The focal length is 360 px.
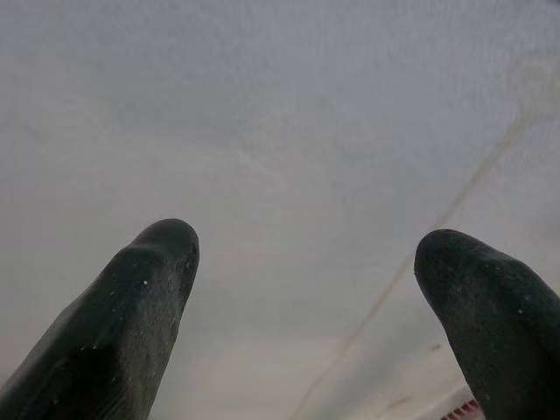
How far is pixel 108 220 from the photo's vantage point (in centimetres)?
24.2

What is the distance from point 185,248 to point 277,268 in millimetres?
216

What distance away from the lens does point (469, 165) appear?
25.3 cm

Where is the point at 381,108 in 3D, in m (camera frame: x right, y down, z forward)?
(0.057, -0.059, 0.209)

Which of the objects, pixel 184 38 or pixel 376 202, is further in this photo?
pixel 376 202

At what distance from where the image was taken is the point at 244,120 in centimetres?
20.3

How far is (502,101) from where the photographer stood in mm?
219

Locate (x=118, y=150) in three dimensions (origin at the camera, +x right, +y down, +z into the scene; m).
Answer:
(-0.096, -0.034, 0.206)

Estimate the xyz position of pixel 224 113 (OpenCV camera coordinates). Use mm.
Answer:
(-33, -53, 198)

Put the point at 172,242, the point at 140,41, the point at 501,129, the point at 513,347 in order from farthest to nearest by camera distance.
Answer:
the point at 501,129
the point at 140,41
the point at 172,242
the point at 513,347

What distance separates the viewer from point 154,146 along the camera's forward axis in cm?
20.7

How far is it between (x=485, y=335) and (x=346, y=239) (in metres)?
0.217

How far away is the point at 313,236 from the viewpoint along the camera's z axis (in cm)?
28.1

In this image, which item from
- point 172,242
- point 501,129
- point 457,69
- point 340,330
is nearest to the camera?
point 172,242

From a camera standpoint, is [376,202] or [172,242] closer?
[172,242]

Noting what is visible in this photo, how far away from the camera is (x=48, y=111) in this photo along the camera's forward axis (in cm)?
18.5

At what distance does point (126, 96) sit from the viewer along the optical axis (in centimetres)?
18.5

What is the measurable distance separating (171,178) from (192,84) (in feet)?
0.213

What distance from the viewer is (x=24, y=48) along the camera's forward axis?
16.3cm

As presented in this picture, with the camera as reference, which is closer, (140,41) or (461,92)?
(140,41)

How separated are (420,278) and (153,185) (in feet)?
0.584

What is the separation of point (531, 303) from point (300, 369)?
1.451 feet

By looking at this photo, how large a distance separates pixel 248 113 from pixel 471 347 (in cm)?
16.0
